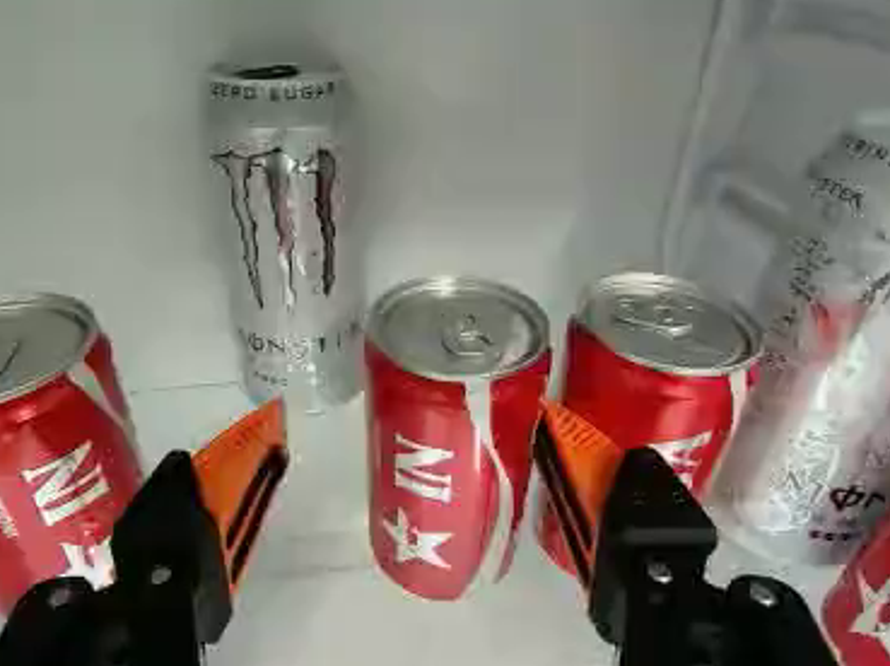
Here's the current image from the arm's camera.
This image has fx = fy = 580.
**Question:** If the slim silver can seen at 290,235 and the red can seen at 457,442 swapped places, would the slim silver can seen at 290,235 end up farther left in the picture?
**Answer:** no

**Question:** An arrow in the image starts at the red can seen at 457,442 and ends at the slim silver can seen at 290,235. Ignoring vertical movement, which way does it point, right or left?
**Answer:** left

